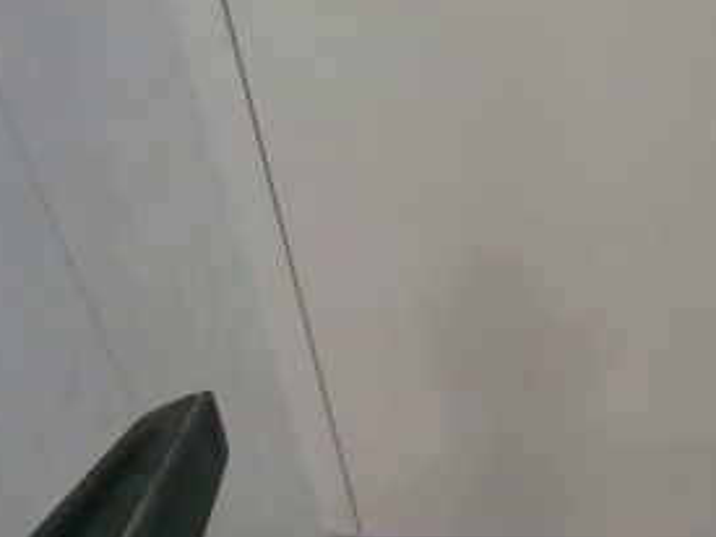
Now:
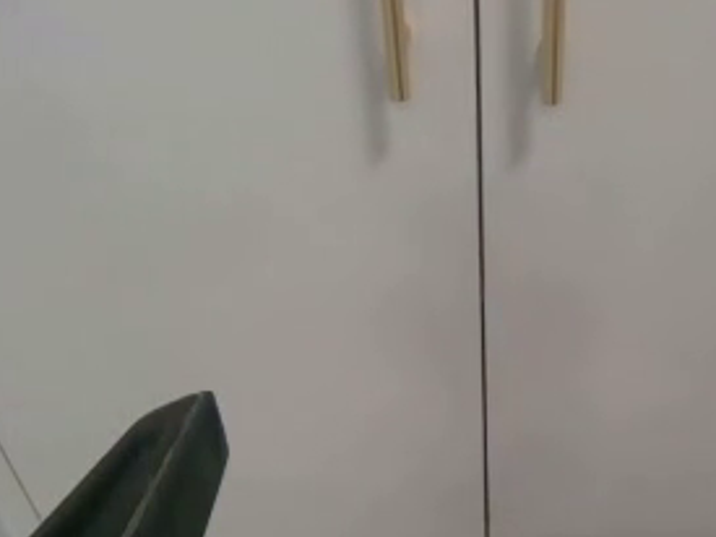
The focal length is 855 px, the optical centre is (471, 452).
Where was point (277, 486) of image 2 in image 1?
[581, 447]
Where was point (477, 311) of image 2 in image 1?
out of view
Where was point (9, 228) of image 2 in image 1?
[397, 211]
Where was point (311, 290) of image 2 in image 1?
[656, 256]
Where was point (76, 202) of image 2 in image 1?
[464, 184]
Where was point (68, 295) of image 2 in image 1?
[434, 271]
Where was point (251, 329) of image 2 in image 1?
[593, 295]
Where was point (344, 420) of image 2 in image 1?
[660, 380]
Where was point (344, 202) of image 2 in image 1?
[704, 172]
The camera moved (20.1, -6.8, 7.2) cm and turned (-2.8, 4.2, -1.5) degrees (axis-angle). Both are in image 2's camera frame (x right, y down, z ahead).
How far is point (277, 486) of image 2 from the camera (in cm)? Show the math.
Same point in image 1: (581, 447)
Lens distortion: small
With the camera's turn undone = (581, 447) rotated by (2.8, -4.2, 1.5) degrees = (519, 407)
Shift in x = 519 - 277 = 242 px
Pixels from centre = 519 - 471 = 48 px
Depth = (focal length * move right - pixels from centre * move ahead) / shift = (855 * 20.1 - 48 * 7.2) / 242 = (17185.5 - 345.6) / 242 = 16839.9 / 242 = 69.6 cm
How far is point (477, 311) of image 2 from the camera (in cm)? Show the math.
Same point in image 1: out of view, so can't triangulate
Estimated depth: about 56.3 cm
